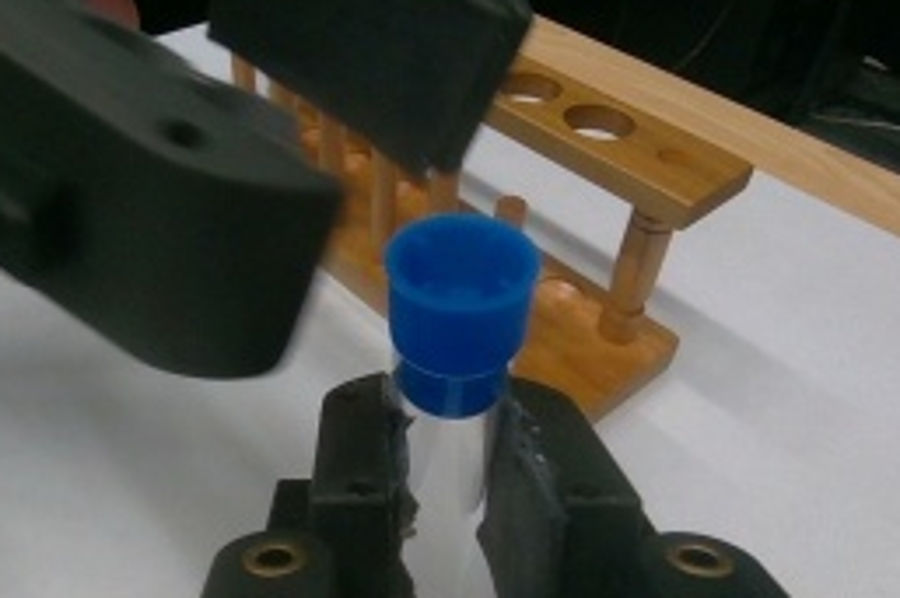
Lengthwise, the blue cap comes in at around 2 cm.
Looking through the camera, the blue cap is about 7 cm away.
